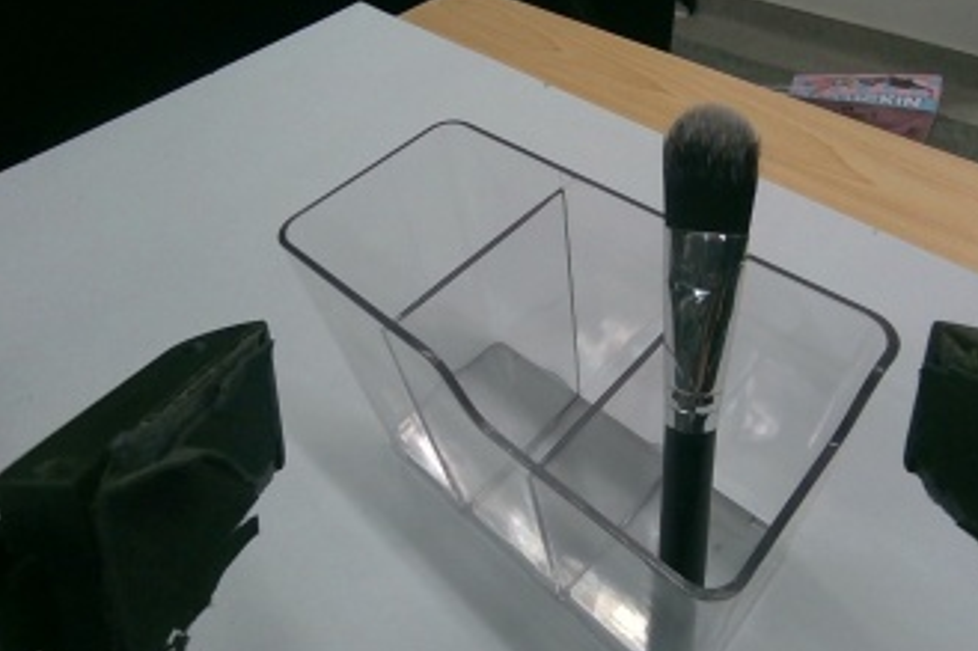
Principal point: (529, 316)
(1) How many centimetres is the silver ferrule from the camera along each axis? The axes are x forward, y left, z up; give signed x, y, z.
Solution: 13.3, -3.5, 1.3
